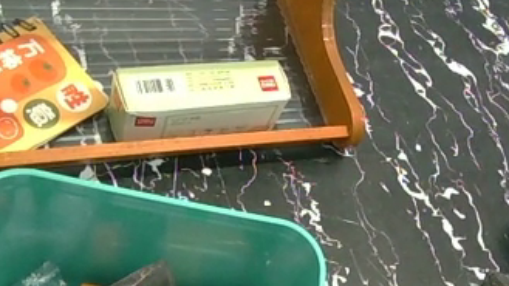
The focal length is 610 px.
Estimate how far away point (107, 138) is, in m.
0.417
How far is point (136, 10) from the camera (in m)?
0.481
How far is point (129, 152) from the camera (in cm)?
38.8
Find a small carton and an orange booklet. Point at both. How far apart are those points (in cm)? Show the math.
Small carton: at (228, 96), depth ≈ 39.9 cm
Orange booklet: at (5, 93), depth ≈ 38.7 cm
Difference in the image plane ≈ 14.2 cm
Depth difference = 39.9 - 38.7 = 1.2 cm
Distance = √(difference in the image plane² + depth difference²) = √(14.2² + 1.2²) = 14.3 cm
